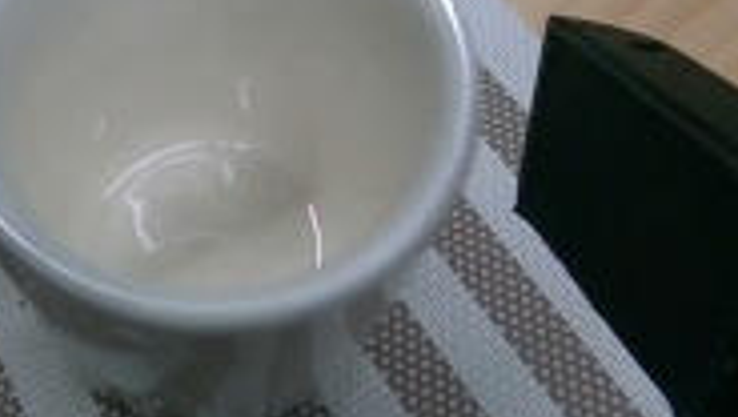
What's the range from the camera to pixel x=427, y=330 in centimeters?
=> Approximately 16.4 centimeters
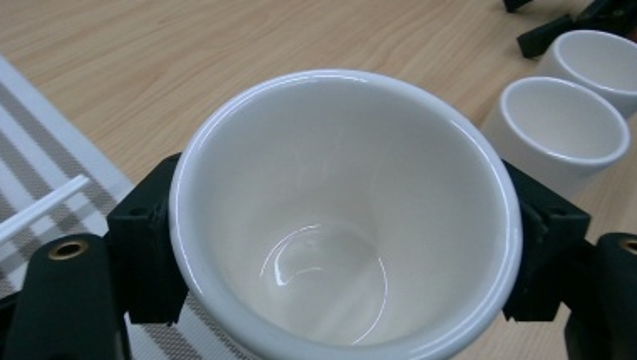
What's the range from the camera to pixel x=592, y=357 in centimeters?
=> Approximately 6.8 centimeters
